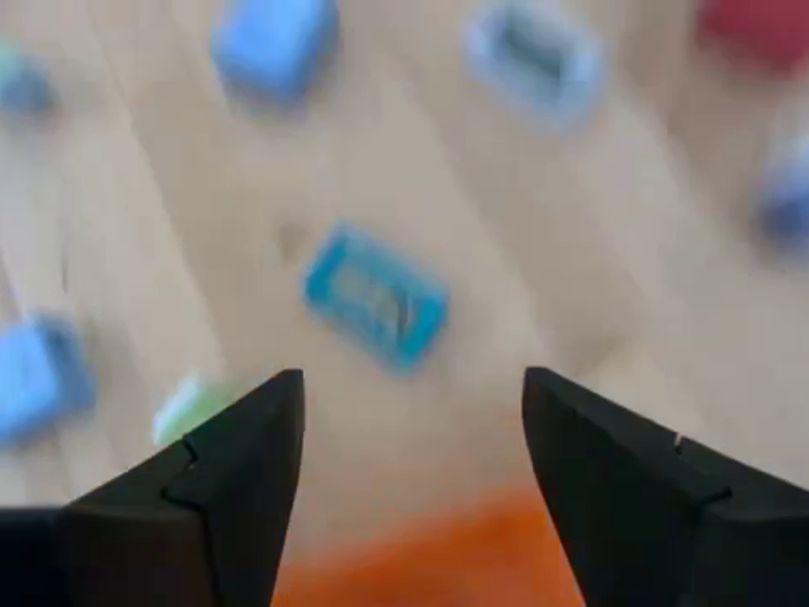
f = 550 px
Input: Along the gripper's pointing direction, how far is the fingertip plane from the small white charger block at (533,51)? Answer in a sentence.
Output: The approach depth from the fingertips to the small white charger block at (533,51) is about 204mm.
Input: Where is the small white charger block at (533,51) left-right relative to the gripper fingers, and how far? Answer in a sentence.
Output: The left-right offset of the small white charger block at (533,51) with respect to the end effector is 71mm right.
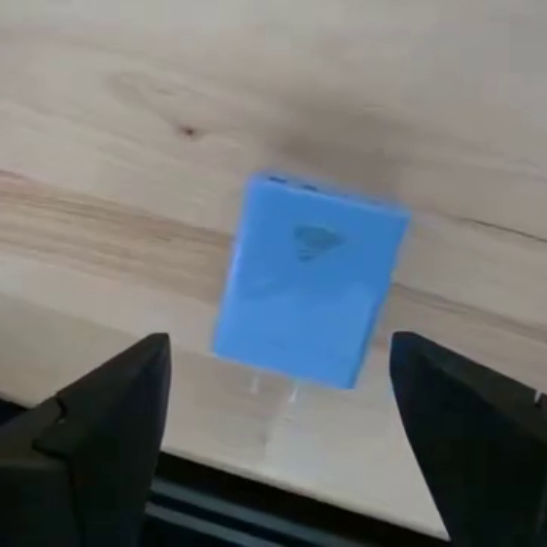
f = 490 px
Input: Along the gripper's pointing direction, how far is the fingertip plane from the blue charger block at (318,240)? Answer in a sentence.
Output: The approach depth from the fingertips to the blue charger block at (318,240) is about 31mm.
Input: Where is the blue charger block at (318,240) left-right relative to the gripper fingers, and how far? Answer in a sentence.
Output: The left-right offset of the blue charger block at (318,240) with respect to the end effector is 10mm right.
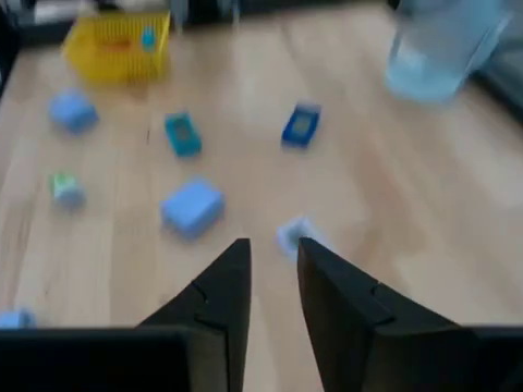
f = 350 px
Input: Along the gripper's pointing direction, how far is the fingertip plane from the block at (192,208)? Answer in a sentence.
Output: The approach depth from the fingertips to the block at (192,208) is about 244mm.
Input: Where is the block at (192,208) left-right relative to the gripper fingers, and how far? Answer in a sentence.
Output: The left-right offset of the block at (192,208) with respect to the end effector is 66mm left.
